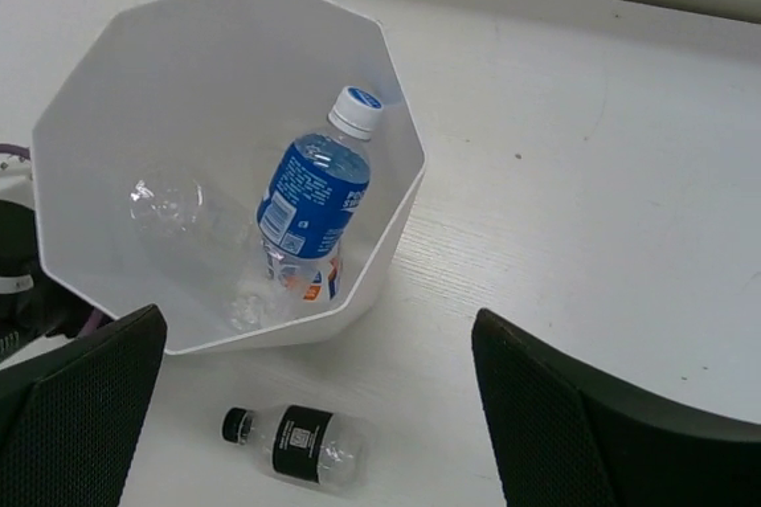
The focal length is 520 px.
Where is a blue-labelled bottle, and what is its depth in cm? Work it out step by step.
Pixel: (320, 179)
Endpoints: (283, 255), (365, 92)
Apparent size = √((365 - 283)² + (255 - 92)²) = 182 px
True size ≈ 12.2 cm
Depth = focal length × true size / apparent size = 520 × 12.2 / 182 = 34.9 cm
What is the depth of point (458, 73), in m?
0.580
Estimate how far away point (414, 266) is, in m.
0.534
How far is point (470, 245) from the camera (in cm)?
53.2
